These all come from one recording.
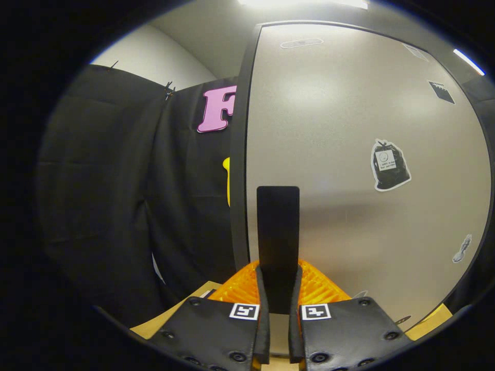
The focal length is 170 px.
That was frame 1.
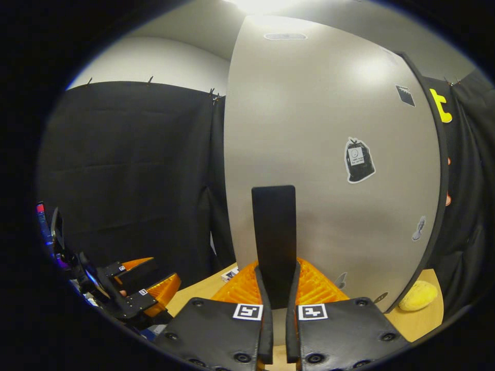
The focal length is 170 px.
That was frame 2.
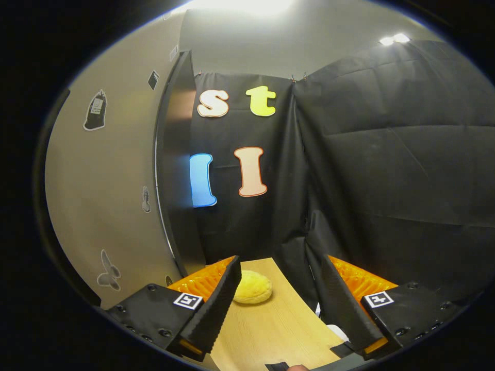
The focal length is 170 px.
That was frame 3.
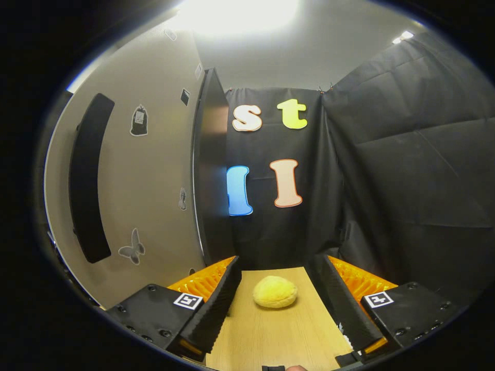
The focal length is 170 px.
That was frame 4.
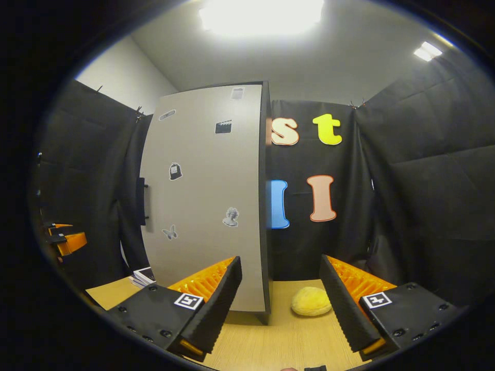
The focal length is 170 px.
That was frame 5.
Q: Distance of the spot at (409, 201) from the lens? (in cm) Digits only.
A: 45
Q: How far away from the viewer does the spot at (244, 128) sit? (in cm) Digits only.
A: 40
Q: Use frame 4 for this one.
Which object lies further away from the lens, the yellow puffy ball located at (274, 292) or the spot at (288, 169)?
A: spot at (288, 169)
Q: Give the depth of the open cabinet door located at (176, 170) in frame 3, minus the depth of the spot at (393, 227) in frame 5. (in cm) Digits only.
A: -16
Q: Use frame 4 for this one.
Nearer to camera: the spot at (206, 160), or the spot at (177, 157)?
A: spot at (177, 157)
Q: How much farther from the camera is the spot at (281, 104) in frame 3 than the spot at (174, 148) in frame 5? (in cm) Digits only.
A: 55
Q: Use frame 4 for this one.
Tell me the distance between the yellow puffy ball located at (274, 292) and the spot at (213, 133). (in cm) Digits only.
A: 62
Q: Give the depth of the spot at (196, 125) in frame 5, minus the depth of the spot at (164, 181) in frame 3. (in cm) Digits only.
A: 11
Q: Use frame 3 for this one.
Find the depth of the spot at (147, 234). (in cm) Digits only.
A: 23
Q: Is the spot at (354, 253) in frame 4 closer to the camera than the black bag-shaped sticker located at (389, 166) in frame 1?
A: No.
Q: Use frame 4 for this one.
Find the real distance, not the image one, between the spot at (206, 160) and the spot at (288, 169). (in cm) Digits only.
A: 63
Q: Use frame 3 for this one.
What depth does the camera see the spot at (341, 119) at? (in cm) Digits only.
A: 60
